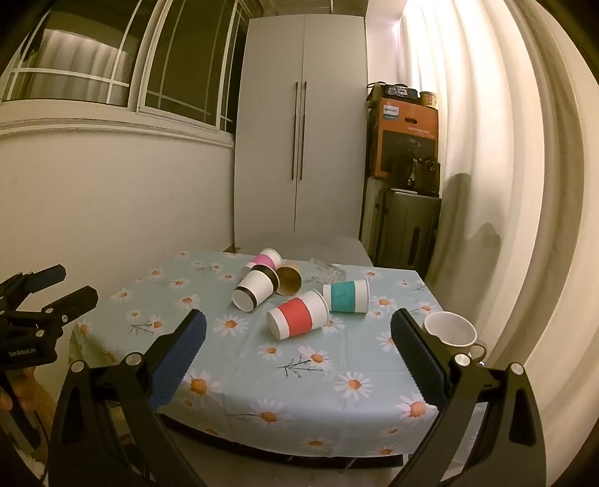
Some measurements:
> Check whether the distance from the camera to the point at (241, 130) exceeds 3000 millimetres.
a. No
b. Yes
a.
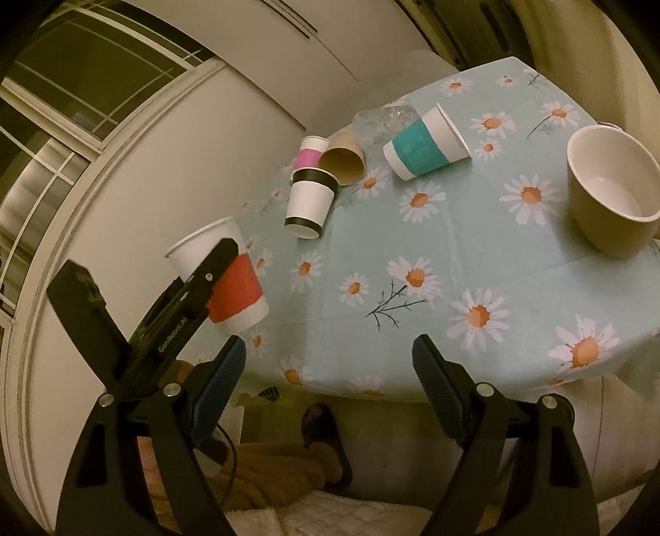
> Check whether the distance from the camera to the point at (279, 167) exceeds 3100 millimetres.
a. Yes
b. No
b.
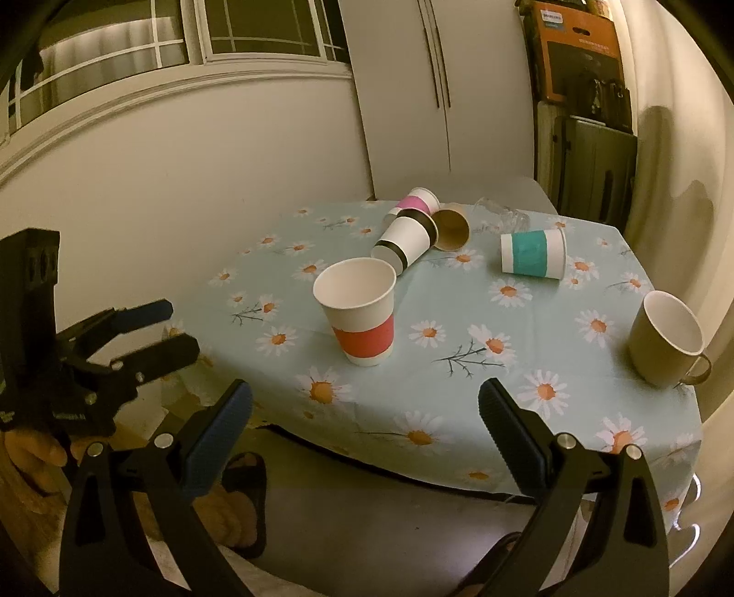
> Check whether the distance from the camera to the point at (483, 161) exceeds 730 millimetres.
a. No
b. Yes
b.
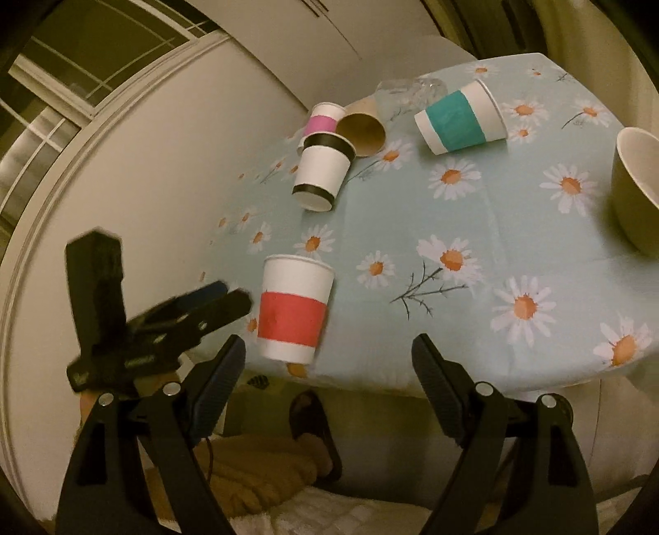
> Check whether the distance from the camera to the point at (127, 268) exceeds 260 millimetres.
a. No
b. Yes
b.
